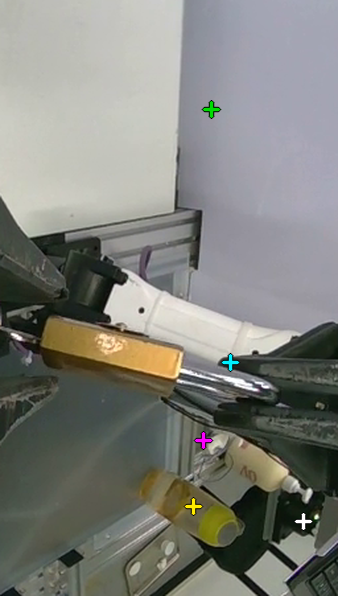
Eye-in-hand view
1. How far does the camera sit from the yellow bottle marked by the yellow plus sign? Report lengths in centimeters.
approximately 92.9cm
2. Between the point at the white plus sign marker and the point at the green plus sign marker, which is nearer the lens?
the point at the green plus sign marker
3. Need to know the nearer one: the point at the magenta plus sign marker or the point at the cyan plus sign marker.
the point at the cyan plus sign marker
